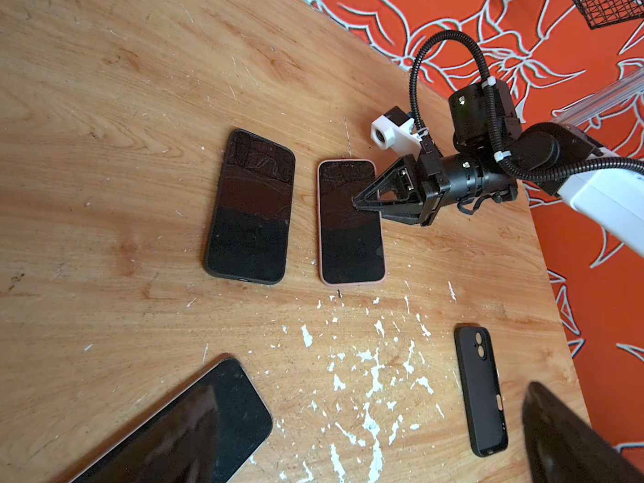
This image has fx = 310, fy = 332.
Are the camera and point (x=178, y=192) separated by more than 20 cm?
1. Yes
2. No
1

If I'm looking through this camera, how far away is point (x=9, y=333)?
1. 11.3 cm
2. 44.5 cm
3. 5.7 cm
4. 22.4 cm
4

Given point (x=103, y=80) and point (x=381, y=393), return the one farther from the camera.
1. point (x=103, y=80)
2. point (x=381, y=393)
2

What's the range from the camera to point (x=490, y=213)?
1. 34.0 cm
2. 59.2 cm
2

